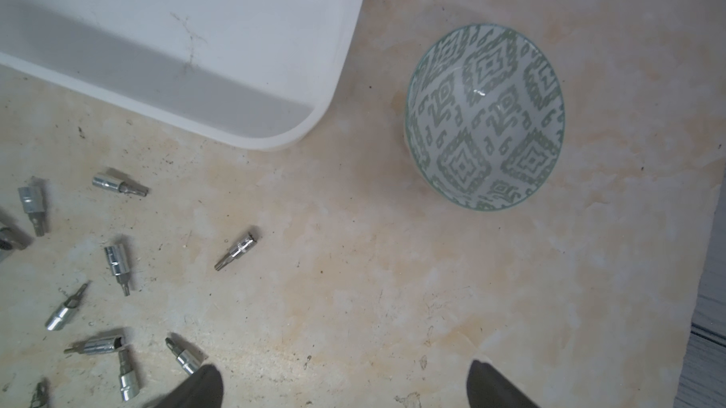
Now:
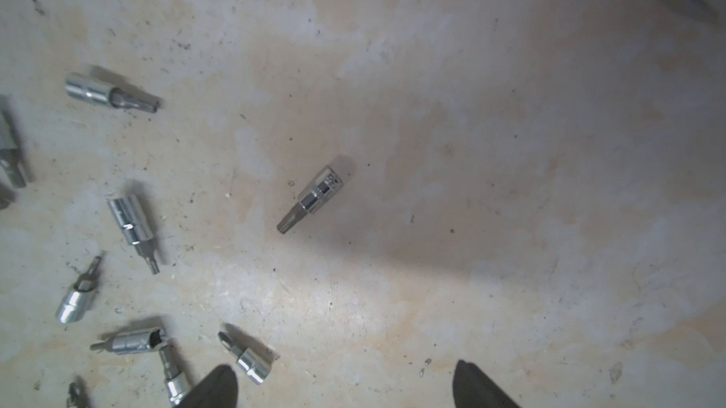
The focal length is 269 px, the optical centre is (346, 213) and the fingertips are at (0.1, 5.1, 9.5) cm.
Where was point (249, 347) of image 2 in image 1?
[186, 349]
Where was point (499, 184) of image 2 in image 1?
[346, 246]
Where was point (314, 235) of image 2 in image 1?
[238, 272]
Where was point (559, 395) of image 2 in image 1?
[392, 379]
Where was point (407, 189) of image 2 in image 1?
[295, 247]
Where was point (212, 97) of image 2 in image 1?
[182, 190]
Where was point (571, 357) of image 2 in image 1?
[396, 352]
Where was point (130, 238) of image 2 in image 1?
[114, 271]
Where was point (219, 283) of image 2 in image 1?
[170, 303]
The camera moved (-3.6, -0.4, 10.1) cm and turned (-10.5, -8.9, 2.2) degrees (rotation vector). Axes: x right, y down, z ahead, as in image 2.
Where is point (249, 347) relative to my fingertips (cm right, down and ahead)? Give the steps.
In image 1: (186, 349)
Lens distortion: small
Without the rotation = (186, 349) rotated by (10.5, 8.9, -2.2) degrees = (250, 289)
Shift in y = 289 - 347 = -58 px
Pixels from centre = 289 - 213 = 76 px
Depth = (focal length · move down - pixels from centre · move ahead) / shift = (269 · (-0.4) - 76 · 10.1) / (-58) = (-107.6 - 767.6) / (-58) = -875.2 / (-58) = 15.1 cm
Right of the camera ≈ -5.4 cm
Down from the camera ≈ 7.0 cm
Offset = (right, down, depth) - fingertips = (-5.4, 7.0, 15.1) - (0.1, 5.1, 9.5) = (-5.5, 1.9, 5.6) cm
Between the fingers? no
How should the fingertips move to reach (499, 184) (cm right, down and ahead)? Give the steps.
In image 1: (346, 246)
Lens distortion: small
Without the rotation = (346, 246) rotated by (10.5, 8.9, -2.2) degrees = (388, 196)
Shift in x = 388 - 499 = -111 px
Pixels from centre = 388 - 346 = 42 px
Depth = (focal length · move right - pixels from centre · move ahead) / shift = (269 · (-3.6) - 42 · 10.1) / (-111) = (-968.4 - 424.2) / (-111) = -1392.6 / (-111) = 12.5 cm
Right of the camera = (x - centre x) · depth / focal length = (499 - 346) · 12.5 / 269 = 7.1 cm
Down from the camera = (y - centre y) · depth / focal length = (184 - 213) · 12.5 / 269 = -1.3 cm
Offset = (right, down, depth) - fingertips = (7.1, -1.3, 12.5) - (0.1, 5.1, 9.5) = (7.0, -6.4, 3.0) cm
Between the fingers? no
